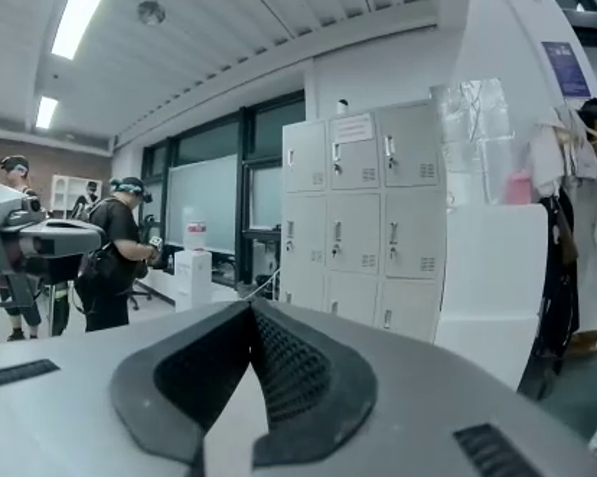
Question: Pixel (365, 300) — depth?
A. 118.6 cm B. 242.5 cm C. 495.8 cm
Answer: A. 118.6 cm

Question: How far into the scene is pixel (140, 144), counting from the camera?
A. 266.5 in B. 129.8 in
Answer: B. 129.8 in

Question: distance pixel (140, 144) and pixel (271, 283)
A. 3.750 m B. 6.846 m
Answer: A. 3.750 m

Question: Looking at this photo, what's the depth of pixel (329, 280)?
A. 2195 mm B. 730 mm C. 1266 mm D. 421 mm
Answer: C. 1266 mm

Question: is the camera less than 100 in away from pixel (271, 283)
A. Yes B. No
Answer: A. Yes

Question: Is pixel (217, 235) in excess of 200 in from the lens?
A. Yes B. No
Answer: B. No

